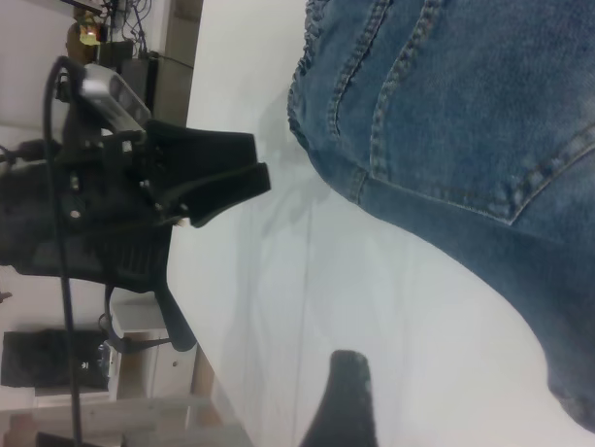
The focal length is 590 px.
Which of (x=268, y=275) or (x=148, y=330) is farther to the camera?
(x=148, y=330)

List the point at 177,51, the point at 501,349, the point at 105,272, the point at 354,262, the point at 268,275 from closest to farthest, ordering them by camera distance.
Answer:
the point at 501,349, the point at 354,262, the point at 268,275, the point at 177,51, the point at 105,272

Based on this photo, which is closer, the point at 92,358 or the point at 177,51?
the point at 177,51

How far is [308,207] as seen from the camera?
1.540 ft

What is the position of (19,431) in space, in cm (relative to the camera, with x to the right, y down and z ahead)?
(-58.5, 44.0, 124.8)

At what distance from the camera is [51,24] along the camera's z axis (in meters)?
2.247

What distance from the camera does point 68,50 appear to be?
7.516 ft

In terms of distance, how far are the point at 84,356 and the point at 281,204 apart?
236.0 cm

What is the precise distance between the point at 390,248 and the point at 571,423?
14.8 cm

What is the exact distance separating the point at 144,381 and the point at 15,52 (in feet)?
4.872

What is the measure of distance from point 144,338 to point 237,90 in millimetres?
2097

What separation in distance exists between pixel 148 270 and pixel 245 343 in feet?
5.504

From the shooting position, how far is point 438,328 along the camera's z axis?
1.067 feet

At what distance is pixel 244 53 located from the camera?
62.0 cm

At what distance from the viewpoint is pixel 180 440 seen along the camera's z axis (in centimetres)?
131.1

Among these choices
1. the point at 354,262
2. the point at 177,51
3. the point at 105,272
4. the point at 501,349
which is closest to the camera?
the point at 501,349

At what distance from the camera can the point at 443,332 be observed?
0.321 m

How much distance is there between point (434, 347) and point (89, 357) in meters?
2.542

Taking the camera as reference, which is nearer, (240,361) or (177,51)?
(240,361)

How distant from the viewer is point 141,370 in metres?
2.714

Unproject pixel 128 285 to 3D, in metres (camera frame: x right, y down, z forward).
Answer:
(-0.627, 0.230, 2.198)

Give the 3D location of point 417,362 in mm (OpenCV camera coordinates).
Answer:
(69, 80, 339)

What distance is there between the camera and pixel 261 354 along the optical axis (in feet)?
1.773
